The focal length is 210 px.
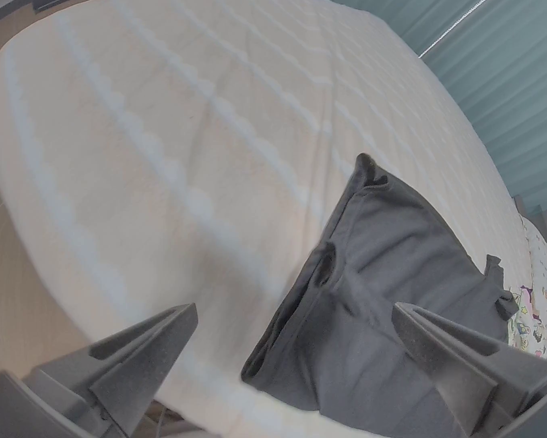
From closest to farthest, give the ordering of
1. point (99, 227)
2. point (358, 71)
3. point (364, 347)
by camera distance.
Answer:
point (99, 227) → point (364, 347) → point (358, 71)

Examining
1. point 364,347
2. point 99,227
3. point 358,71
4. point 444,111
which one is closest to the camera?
point 99,227

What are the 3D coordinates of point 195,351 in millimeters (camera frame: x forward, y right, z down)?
(117, -50, 84)

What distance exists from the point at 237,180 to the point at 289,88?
144 mm

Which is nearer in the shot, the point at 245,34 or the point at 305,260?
the point at 305,260

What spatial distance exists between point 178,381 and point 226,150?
0.556 ft

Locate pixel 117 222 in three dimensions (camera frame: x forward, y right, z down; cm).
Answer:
(11.8, -10.0, 0.3)

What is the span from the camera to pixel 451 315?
211 mm

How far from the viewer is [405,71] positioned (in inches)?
18.70

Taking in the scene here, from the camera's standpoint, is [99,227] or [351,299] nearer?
[99,227]

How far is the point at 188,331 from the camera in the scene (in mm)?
89

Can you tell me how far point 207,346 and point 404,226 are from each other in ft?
0.743

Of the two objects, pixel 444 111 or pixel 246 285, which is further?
pixel 444 111

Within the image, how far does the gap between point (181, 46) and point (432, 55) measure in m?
1.557

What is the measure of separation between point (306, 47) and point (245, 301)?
0.366 metres

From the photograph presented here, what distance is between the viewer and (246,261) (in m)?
0.145

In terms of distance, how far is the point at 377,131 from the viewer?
26.5 centimetres

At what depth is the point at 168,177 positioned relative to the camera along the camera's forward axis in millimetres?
138

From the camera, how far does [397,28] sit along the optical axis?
897 mm

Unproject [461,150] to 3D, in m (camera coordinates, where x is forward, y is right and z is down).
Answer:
(0.462, 0.561, -0.200)

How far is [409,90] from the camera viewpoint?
41.1 centimetres

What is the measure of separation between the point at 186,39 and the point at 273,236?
24.2cm

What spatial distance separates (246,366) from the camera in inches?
4.85
